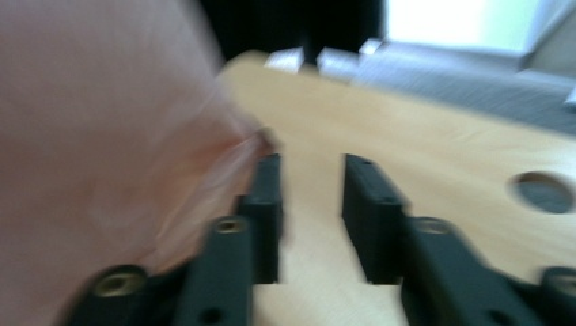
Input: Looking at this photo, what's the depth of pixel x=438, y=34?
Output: 60.5 inches
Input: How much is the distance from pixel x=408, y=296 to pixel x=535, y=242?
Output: 9.5 inches
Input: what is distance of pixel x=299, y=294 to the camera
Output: 9.6 inches
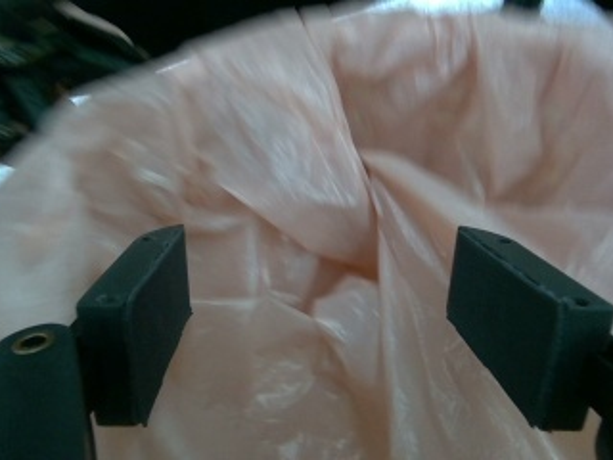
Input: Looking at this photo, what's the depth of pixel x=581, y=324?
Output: 2.8 inches
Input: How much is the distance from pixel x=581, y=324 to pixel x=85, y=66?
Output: 10.3 inches
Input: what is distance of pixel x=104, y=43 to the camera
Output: 9.6 inches
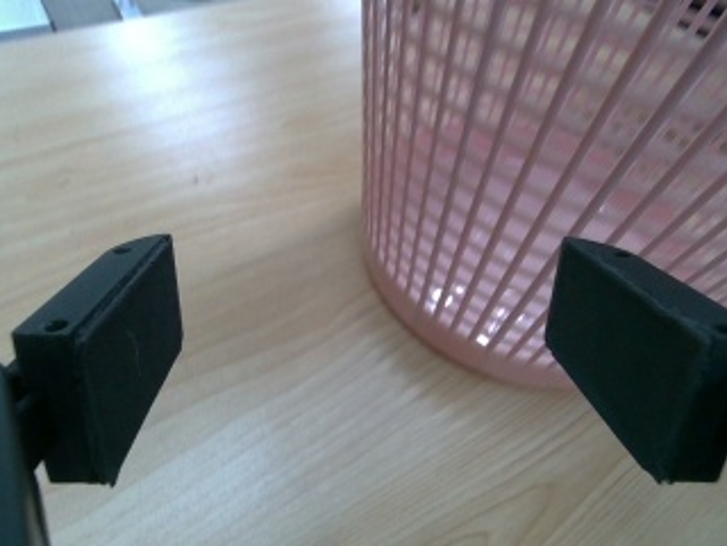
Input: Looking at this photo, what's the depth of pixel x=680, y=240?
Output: 5.8 inches
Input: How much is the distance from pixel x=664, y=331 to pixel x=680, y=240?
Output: 3.4 inches
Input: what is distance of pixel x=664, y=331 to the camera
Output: 3.1 inches
